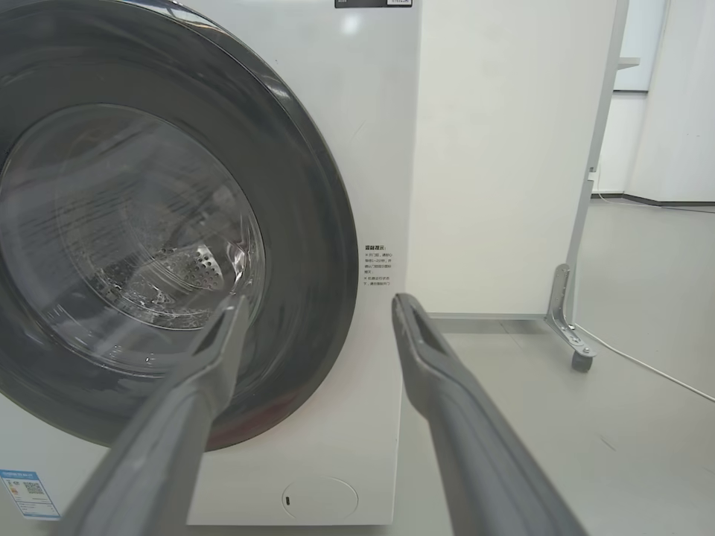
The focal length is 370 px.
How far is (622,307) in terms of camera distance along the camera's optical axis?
1.274 m

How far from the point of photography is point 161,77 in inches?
12.54

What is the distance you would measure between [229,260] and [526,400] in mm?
744

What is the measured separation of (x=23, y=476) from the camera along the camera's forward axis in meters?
0.482

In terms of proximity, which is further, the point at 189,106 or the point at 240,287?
the point at 240,287

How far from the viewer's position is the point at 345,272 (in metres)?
0.384

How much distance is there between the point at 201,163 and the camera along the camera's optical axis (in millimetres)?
370

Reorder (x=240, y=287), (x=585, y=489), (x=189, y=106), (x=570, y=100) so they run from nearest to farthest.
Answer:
1. (x=189, y=106)
2. (x=240, y=287)
3. (x=585, y=489)
4. (x=570, y=100)

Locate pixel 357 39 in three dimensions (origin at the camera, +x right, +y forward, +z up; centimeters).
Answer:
(0.0, 33.9, 20.3)

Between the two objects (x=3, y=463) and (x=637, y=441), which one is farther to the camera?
(x=637, y=441)

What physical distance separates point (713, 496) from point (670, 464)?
7.6cm

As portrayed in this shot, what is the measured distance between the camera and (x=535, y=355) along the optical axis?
1.010 meters

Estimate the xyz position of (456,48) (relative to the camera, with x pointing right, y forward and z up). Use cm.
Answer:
(22.3, 87.3, 49.4)

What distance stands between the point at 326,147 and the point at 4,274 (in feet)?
1.317

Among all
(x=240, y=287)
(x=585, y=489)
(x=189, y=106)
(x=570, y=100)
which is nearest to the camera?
(x=189, y=106)

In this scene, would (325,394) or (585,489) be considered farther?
(585,489)

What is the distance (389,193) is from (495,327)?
0.910 m

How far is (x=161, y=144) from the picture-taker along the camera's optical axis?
362 mm

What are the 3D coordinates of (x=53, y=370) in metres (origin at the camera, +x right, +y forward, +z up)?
(-0.371, 0.407, -0.124)

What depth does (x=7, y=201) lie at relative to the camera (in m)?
0.371

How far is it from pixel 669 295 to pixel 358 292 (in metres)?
1.472

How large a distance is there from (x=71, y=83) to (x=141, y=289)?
0.231 metres

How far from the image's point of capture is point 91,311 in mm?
435
